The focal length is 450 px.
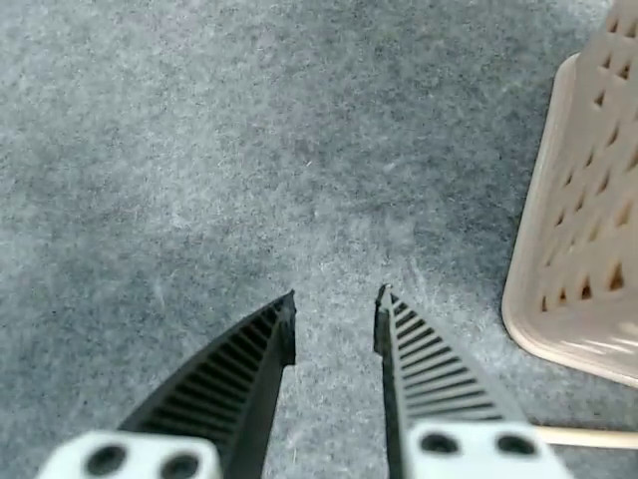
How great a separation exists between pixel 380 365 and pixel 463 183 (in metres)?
0.089

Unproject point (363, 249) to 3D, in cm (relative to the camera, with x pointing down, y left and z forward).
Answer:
(0.5, -1.9, 19.9)

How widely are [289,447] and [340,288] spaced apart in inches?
2.59

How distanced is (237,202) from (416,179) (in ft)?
0.275

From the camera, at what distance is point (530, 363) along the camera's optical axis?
0.178 meters

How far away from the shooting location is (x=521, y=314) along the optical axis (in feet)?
0.582

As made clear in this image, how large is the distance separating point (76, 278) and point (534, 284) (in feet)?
0.647

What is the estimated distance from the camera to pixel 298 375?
18.5 cm

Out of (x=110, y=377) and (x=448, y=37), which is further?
(x=448, y=37)

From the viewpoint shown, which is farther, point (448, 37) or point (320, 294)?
point (448, 37)

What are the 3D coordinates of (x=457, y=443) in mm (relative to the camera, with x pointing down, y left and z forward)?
(34, -23, 75)

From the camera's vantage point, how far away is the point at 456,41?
227 mm

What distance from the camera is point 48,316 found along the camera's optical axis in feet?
0.666

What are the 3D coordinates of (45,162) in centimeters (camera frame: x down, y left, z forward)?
(-3.9, 13.9, 22.9)

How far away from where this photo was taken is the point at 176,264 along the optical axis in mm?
205

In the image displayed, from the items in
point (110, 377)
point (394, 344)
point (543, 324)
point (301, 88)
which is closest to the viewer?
point (394, 344)

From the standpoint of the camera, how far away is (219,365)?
0.101m

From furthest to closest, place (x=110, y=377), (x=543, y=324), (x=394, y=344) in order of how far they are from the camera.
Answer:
(x=110, y=377) → (x=543, y=324) → (x=394, y=344)

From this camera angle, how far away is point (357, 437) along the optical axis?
0.576 ft

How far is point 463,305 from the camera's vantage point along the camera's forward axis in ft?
0.615

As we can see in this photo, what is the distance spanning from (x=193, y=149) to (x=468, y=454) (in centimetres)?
19.1

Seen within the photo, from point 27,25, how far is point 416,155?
0.237 meters
